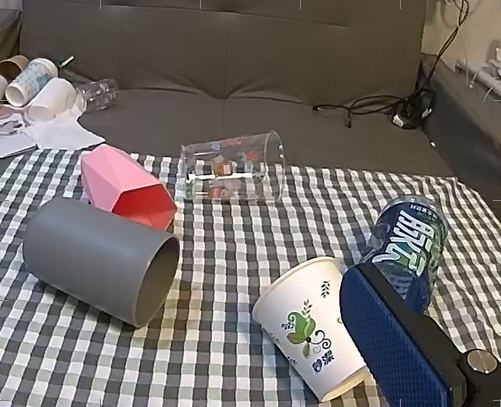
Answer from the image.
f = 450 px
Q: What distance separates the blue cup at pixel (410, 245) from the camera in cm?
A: 33.8 centimeters
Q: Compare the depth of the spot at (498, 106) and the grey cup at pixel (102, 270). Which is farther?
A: The spot at (498, 106)
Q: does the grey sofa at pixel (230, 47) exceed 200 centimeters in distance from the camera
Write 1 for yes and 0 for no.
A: 0
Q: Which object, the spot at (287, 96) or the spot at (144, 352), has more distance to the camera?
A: The spot at (287, 96)
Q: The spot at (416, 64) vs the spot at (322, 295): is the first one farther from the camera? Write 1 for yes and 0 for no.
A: 1
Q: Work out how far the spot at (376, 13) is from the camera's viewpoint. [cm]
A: 114.1 centimeters
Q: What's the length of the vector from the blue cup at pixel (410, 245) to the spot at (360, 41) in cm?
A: 97.1 centimeters
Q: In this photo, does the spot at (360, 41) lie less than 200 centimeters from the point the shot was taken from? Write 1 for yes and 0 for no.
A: 1
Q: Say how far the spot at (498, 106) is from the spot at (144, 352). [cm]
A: 124.9 centimeters
